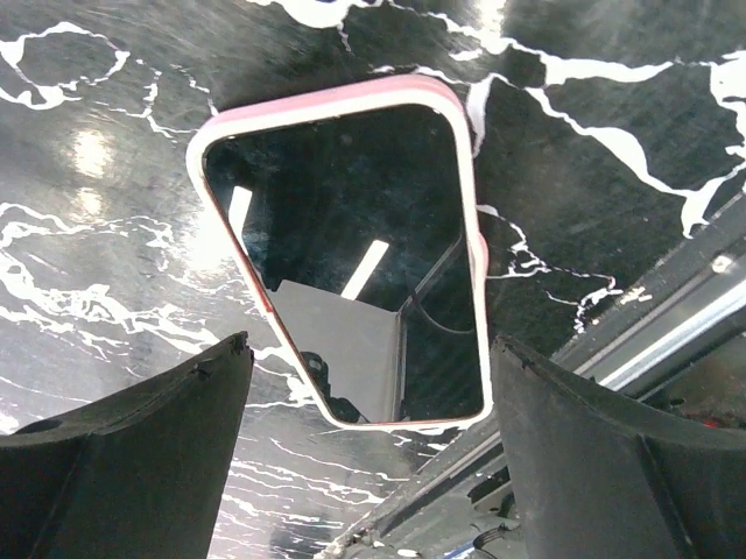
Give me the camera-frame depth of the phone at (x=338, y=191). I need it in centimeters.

12.7 centimeters

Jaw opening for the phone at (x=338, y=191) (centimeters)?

7.9 centimeters

